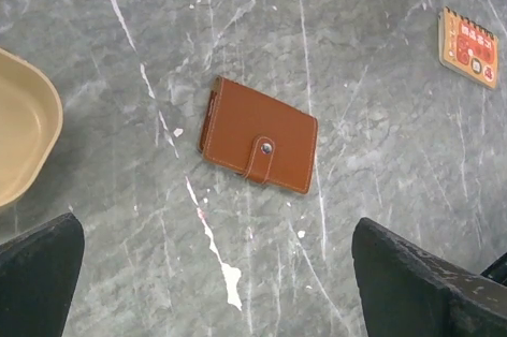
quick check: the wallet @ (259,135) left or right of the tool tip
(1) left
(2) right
2

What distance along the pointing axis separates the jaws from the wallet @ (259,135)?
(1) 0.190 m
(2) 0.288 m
1

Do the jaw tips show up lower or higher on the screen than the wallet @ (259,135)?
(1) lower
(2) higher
1

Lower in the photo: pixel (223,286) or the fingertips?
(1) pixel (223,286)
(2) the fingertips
1

